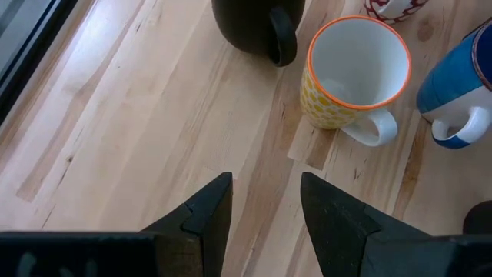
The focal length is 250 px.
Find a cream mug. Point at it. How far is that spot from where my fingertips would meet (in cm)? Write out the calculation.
Where the fingertips would meet: at (270, 184), depth ≈ 11.0 cm
Cream mug: at (357, 73), depth ≈ 26.9 cm
Forward = object depth - fingertip depth = 26.9 - 11.0 = 15.9 cm
Right of the fingertips ≈ 10.9 cm
Down from the fingertips ≈ -9.2 cm
Total distance = √(forward² + right² + down²) = √(15.9² + 10.9² + (-9.2)²) = 21.4 cm
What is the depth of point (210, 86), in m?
0.321
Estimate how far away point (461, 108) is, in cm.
22.9
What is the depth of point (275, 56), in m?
0.279
